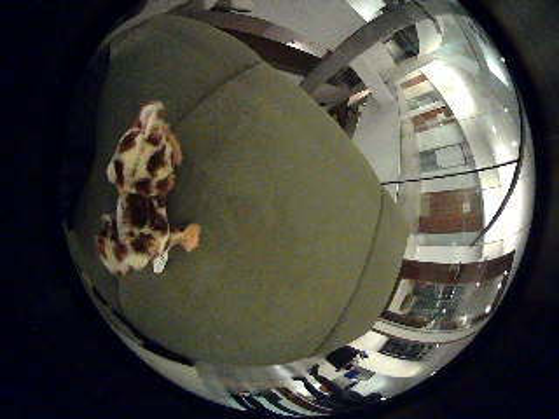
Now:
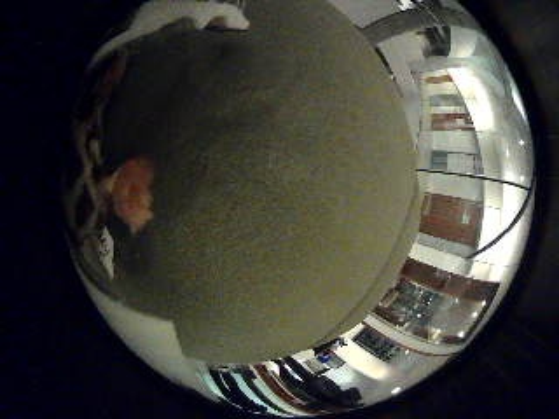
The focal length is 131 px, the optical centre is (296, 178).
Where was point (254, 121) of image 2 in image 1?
[231, 201]
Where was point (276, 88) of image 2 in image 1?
[238, 182]
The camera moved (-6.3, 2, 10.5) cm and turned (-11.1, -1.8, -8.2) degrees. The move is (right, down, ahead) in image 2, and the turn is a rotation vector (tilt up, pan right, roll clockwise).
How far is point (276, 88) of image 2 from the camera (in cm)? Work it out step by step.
Match in image 1: (238, 182)
Lens distortion: too large to triangulate
Depth ≈ 7.9 cm
